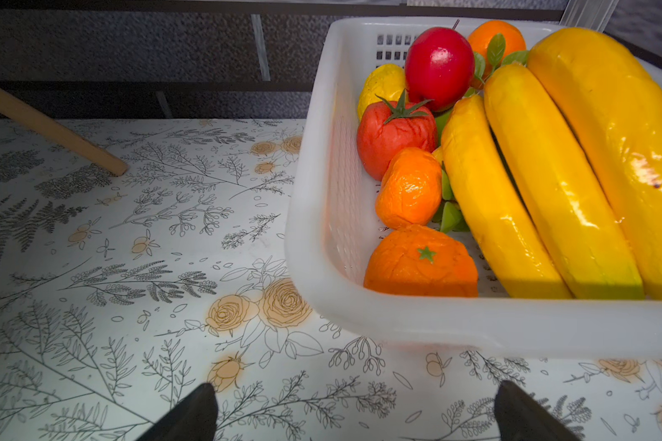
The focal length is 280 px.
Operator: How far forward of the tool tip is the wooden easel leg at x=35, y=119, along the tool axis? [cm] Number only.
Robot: 18.2
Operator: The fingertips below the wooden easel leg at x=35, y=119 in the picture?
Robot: yes
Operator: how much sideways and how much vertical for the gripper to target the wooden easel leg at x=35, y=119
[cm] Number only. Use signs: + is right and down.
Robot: (-26.5, -6.5)
